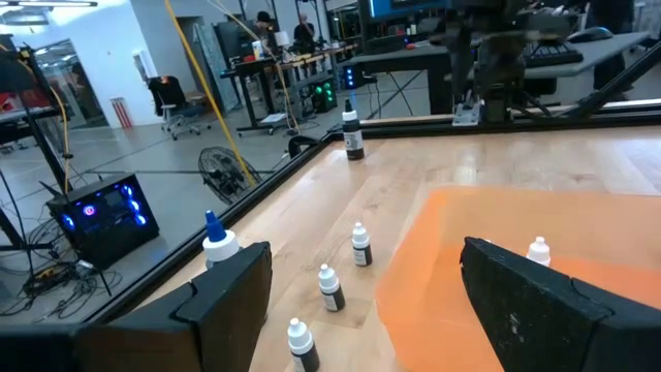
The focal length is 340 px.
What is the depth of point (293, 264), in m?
0.392
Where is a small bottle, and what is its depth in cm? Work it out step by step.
Location: (328, 282)
Edge pixels: (324, 264), (337, 311)
Size in pixels = sqrt((337 - 324)^2 + (311 - 264)^2) = 49 px
Real size: about 4.7 cm
Distance = focal length * real size / size in pixels = 340 * 4.7 / 49 = 32.6 cm
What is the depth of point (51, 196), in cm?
315.8
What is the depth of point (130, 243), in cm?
227.0
